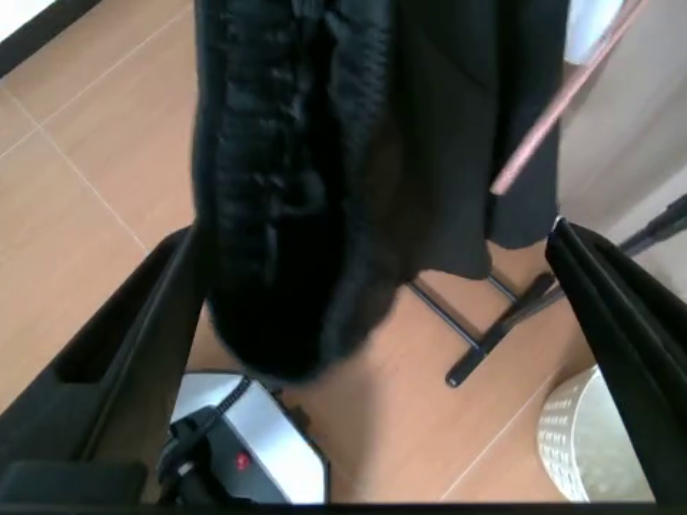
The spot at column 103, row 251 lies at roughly 132 centimeters from the camera.
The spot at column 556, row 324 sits 118 centimeters from the camera.
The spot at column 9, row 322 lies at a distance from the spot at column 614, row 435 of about 158 centimeters.
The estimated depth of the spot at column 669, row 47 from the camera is 62 centimeters.
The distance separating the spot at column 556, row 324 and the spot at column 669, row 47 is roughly 73 centimeters.
